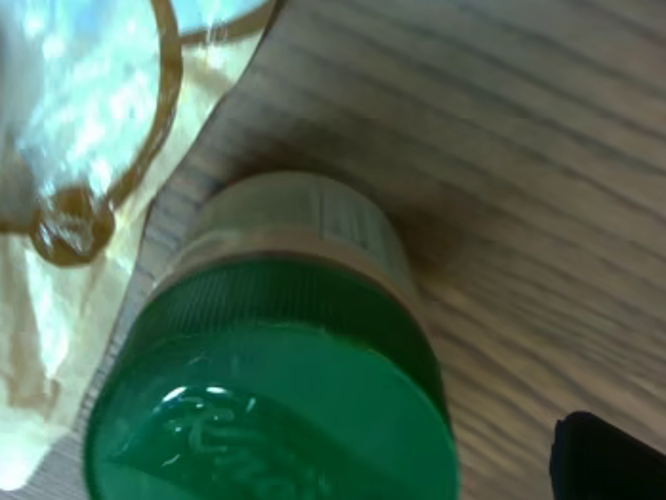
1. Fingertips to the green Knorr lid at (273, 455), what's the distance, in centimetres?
0.5
